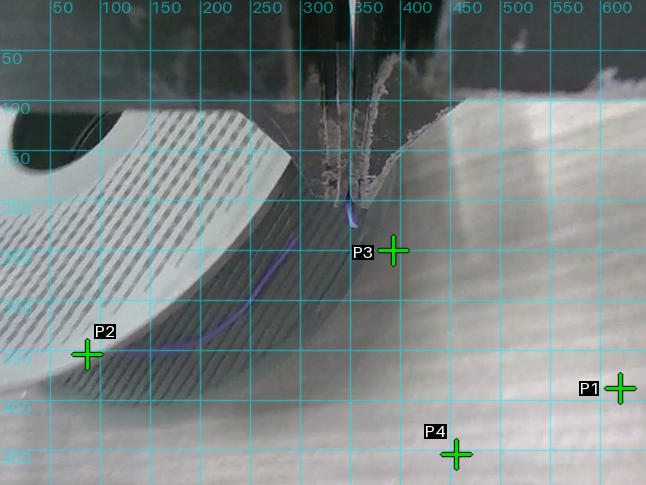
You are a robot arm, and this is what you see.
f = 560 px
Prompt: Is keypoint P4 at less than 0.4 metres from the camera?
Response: yes

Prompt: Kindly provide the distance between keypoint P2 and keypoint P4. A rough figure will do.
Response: 0.13 metres

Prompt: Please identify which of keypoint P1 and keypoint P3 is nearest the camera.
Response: keypoint P1

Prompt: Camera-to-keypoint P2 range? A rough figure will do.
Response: 0.14 metres

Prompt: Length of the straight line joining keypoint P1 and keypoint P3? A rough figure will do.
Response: 0.09 metres

